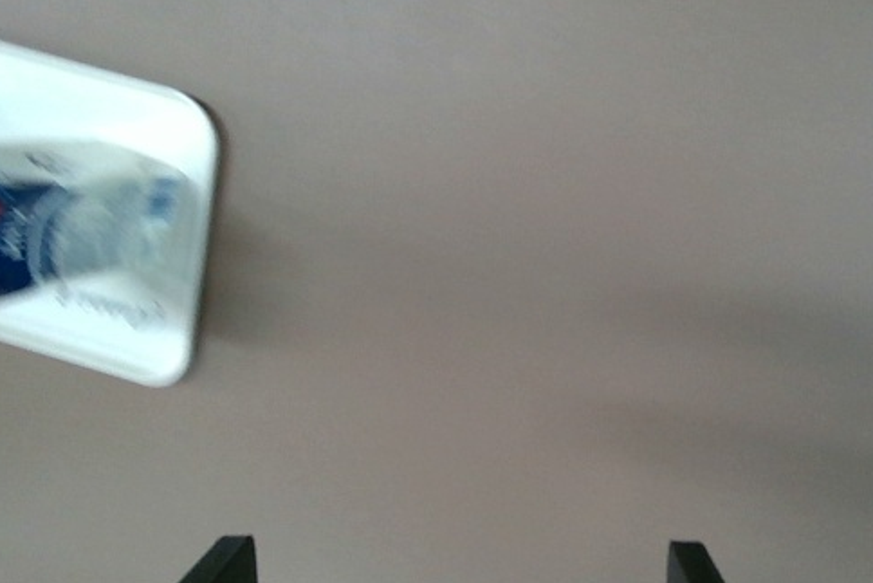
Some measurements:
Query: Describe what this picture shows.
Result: A clear plastic bottle with a dark blue label lies in a white tray at the left of a plain brownish-grey surface, with two dark gripper tips at the bottom edge.
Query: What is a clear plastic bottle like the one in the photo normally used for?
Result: It is normally used for holding a drink such as water.
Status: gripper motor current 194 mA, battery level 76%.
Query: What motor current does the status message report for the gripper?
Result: 194 mA
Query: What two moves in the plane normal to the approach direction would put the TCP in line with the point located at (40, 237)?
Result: left by 9.9 inches; up by 2.8 inches
